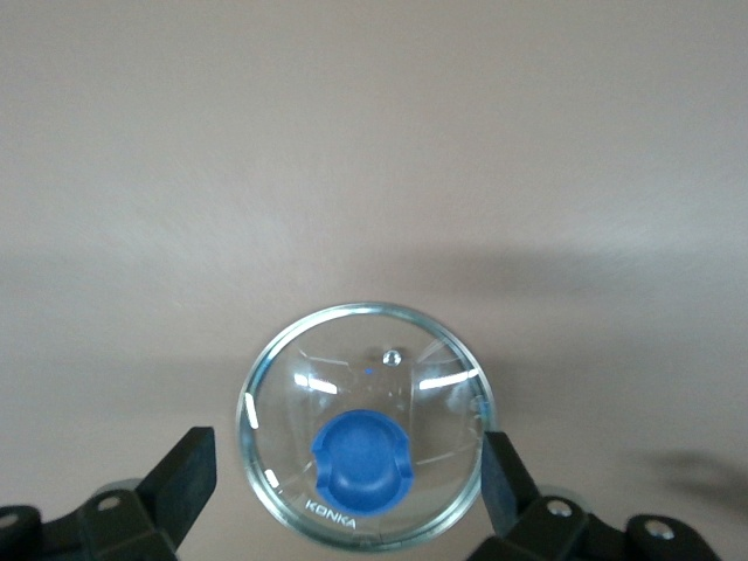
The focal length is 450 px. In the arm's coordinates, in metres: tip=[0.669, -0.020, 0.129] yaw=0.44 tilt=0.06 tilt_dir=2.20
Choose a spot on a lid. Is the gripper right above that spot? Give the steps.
Lid: at (365, 417)
Going straight down, the gripper lands at: (365, 371)
Error right in the image ≈ 0.002 m
Error up in the image ≈ -0.014 m
Image right, in the arm's axes = (cos(yaw), sin(yaw)) = (cos(0.44), sin(0.44)) = (0.905, 0.426)
Image up, in the arm's axes = (-sin(yaw), cos(yaw)) = (-0.426, 0.905)
Move = error right × image right + error up × image up = 0.002 × (0.905, 0.426) + (-0.014) × (-0.426, 0.905) = (0.008, -0.012) m
Target = tip + move = (0.669, -0.020) + (0.008, -0.012) = (0.677, -0.032) m
Length of the move = √(0.008² + (-0.012)²) = 0.014 m
Lined up (within 0.02 m)? 0.014 < 0.02, so yes
